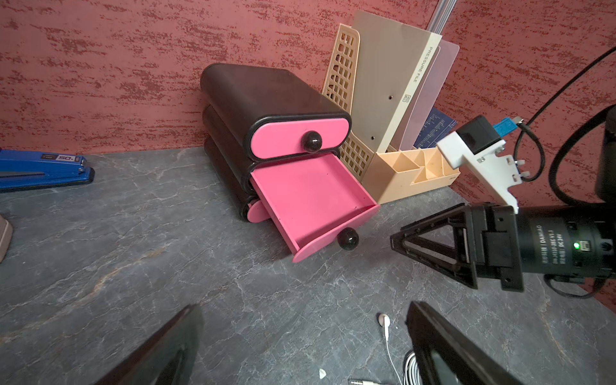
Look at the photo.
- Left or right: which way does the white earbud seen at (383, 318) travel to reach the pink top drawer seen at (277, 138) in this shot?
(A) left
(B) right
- A
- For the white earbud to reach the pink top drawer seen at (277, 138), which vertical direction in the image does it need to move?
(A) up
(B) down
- A
